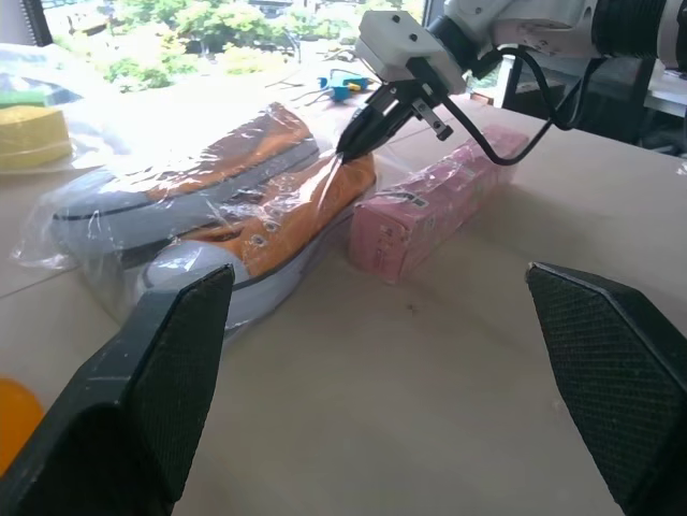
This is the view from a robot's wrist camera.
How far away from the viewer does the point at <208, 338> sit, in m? about 0.084 m
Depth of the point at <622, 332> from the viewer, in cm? about 6.8 cm
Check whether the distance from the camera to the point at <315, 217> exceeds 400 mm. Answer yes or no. no
